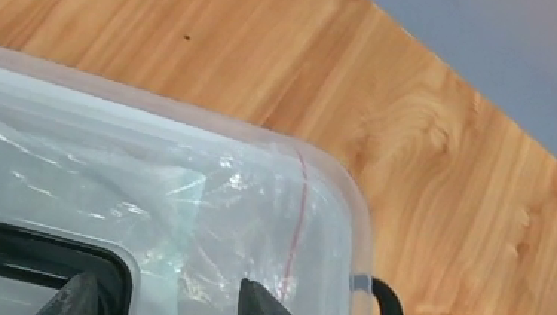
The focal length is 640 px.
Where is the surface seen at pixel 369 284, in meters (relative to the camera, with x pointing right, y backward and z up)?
(0.047, -0.346, -0.067)

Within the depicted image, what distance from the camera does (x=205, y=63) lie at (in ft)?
1.137

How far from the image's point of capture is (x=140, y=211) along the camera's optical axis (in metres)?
0.293

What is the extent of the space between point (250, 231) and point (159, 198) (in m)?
0.051

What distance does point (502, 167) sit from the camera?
0.429 m

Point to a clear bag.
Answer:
[126, 174]

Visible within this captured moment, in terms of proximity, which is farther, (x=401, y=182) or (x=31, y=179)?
(x=401, y=182)

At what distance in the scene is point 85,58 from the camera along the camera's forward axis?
31.2 cm

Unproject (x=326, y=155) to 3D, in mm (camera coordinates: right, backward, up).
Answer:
(25, -363, 1)

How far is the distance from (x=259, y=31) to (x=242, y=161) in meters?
0.083

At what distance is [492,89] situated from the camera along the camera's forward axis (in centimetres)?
48.6

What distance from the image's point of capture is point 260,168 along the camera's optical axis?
13.25 inches

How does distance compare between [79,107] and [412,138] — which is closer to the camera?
[79,107]

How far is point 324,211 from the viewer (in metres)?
0.350

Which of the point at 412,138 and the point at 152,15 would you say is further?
the point at 412,138

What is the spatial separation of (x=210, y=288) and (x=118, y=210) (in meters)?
0.059

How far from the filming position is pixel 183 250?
0.301 meters

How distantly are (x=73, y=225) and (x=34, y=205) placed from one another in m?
0.019
